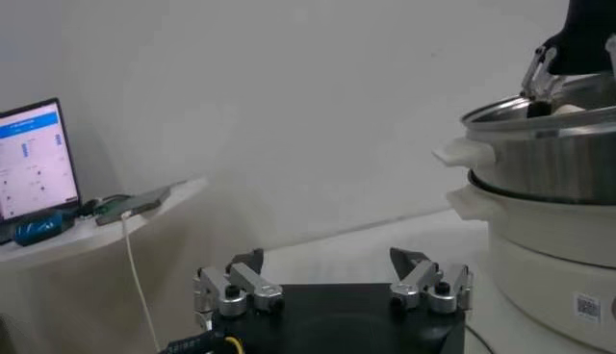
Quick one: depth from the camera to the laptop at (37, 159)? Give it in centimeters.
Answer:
I'd estimate 69.6 centimeters.
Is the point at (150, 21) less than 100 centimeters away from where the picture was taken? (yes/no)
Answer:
Yes
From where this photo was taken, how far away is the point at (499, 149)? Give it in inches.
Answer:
It's roughly 11.7 inches from the lens.
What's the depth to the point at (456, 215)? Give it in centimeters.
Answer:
Around 64.6 centimeters.
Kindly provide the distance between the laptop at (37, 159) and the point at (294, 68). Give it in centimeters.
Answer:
My estimate is 60.5 centimeters.
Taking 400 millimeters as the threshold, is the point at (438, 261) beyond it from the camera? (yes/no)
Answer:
Yes
